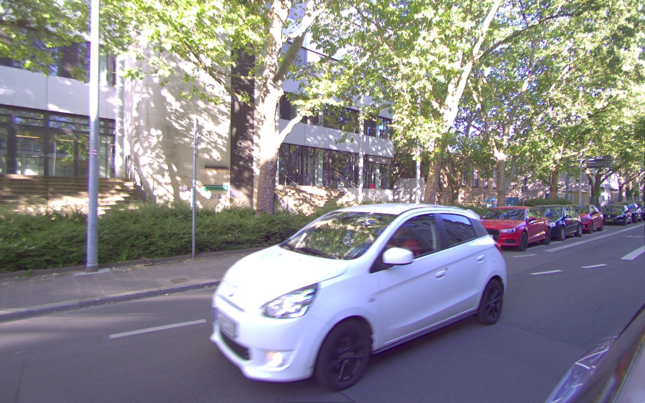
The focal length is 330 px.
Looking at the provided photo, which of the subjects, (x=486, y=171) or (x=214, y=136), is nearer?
(x=214, y=136)

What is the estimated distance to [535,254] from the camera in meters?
9.59

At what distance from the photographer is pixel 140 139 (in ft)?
49.7

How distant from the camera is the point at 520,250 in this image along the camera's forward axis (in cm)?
1052

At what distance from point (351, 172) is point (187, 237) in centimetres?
2296

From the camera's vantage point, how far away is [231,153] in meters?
17.2

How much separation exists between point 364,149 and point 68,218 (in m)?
25.4

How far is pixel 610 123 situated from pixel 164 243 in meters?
35.9

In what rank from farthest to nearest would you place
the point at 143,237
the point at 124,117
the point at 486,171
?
the point at 486,171, the point at 124,117, the point at 143,237

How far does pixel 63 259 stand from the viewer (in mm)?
6531

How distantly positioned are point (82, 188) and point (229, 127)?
6.96m

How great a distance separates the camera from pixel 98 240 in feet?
23.6

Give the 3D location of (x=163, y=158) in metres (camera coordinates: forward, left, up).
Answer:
(15.18, 7.04, 1.70)

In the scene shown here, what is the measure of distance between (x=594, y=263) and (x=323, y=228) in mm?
7837

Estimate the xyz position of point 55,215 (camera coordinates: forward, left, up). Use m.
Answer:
(7.66, 6.04, -0.40)

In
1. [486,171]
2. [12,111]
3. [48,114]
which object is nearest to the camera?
[48,114]

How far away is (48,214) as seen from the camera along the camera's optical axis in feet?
24.9

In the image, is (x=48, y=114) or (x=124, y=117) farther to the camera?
(x=48, y=114)

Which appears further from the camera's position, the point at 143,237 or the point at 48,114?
the point at 48,114

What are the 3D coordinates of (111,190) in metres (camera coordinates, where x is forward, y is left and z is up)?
(13.64, 8.46, 0.29)

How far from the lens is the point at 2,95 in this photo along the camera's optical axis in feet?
49.8

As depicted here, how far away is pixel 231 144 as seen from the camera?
17.2 meters

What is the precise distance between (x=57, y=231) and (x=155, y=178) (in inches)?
342
